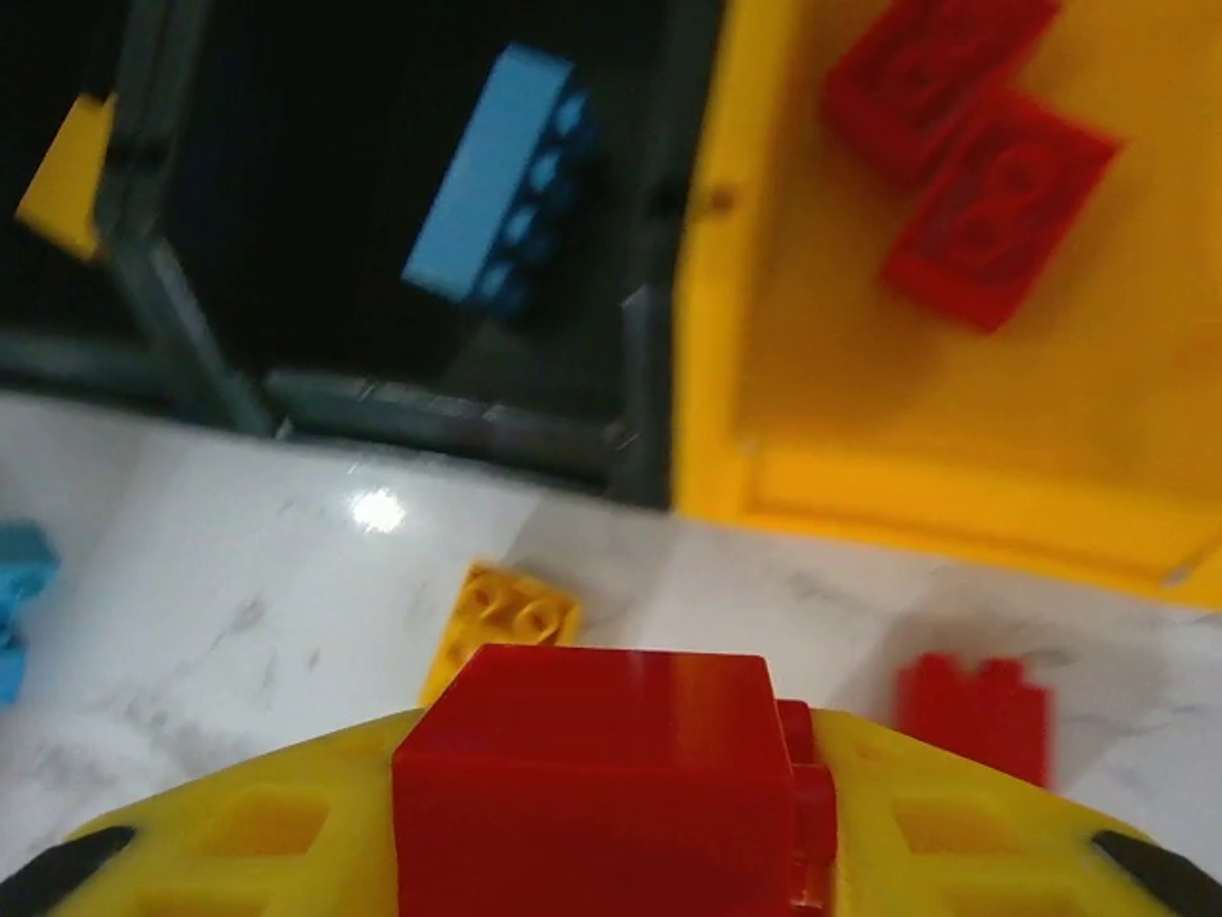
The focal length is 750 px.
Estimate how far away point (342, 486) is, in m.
0.230
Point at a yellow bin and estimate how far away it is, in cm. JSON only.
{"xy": [1051, 444], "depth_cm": 18.7}
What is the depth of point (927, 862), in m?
0.059
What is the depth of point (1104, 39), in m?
0.192
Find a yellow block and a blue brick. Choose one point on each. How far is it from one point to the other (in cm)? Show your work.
Yellow block: pixel (58, 205), depth ≈ 21.7 cm
Blue brick: pixel (510, 180), depth ≈ 18.9 cm
Offset in the image plane ≈ 13.6 cm
Depth offset = 21.7 - 18.9 = 2.8 cm
Total distance = √(offset in the image plane² + depth offset²) = √(13.6² + 2.8²) = 13.9 cm
